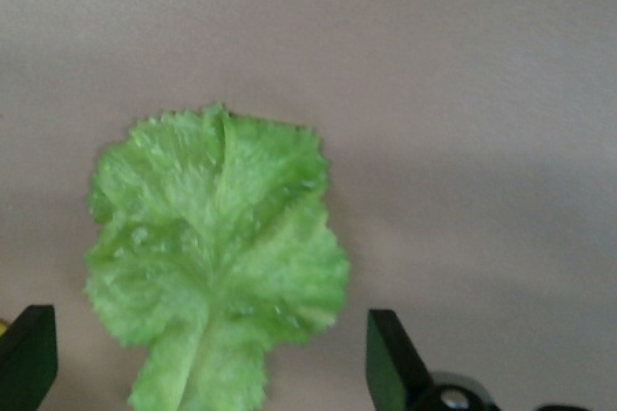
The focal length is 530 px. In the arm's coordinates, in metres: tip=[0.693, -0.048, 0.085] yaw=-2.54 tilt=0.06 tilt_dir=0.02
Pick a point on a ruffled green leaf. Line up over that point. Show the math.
Ruffled green leaf: at (217, 270)
Where the gripper would land: (234, 249)
Error right in the picture ≈ -0.008 m
Error up in the picture ≈ -0.009 m
Picture right, in the arm's axes = (cos(yaw), sin(yaw)) = (cos(-2.54), sin(-2.54)) = (-0.824, -0.566)
Picture up, in the arm's axes = (-sin(yaw), cos(yaw)) = (0.566, -0.824)
Move = error right × picture right + error up × picture up = -0.008 × (-0.824, -0.566) + (-0.009) × (0.566, -0.824) = (0.001, 0.012) m
New position = tip + move = (0.693, -0.048) + (0.001, 0.012) = (0.694, -0.036) m
Length of the move = √(0.001² + 0.012²) = 0.012 m
Lined up before moving (within 0.02 m)? 0.012 < 0.02, so yes
